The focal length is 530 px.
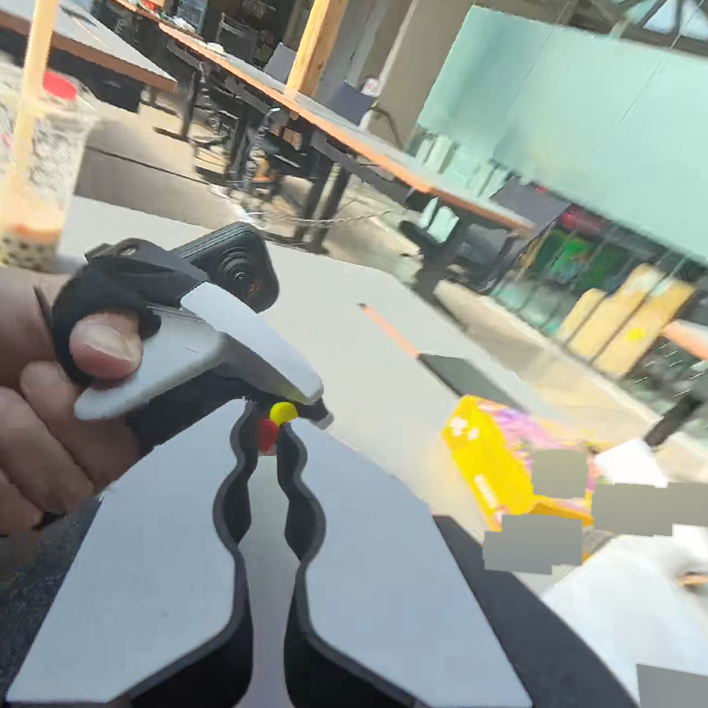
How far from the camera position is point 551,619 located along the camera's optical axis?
0.074m

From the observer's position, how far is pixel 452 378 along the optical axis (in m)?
0.644

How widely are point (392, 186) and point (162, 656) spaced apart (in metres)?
2.690

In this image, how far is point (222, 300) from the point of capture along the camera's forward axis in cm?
16.5

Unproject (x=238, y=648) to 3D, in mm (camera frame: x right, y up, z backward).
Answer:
(-15, -39, -63)

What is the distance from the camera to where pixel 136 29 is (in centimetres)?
508.7

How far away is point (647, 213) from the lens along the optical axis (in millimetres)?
4100

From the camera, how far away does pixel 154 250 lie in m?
0.183

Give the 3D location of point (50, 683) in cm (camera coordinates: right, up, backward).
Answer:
(-3.7, -4.0, -5.3)

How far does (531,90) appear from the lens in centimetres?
487.5

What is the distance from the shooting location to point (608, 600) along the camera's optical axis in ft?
0.903

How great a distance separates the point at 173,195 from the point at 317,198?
938mm

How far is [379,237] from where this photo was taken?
5284 millimetres

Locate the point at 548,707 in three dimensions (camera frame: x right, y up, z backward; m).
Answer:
(0.023, -0.043, -0.061)
